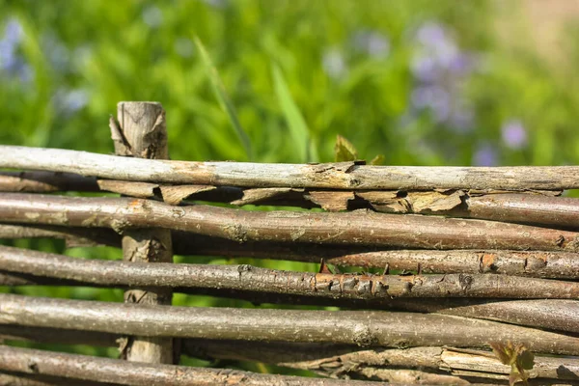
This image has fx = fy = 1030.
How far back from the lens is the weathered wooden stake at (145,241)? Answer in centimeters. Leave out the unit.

87.8

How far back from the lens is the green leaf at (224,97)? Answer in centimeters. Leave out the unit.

99.0

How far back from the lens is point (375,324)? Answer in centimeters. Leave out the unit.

83.0

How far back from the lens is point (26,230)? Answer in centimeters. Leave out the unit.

92.5

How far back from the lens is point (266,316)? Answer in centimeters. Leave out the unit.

84.4

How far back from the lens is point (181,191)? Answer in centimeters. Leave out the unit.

84.4

